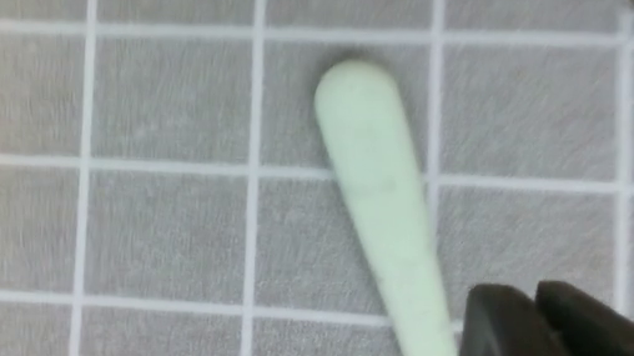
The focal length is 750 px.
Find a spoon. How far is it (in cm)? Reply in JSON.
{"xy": [385, 212], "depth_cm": 21.8}
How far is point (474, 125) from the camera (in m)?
0.218
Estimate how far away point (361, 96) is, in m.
0.221
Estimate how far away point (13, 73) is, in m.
0.235
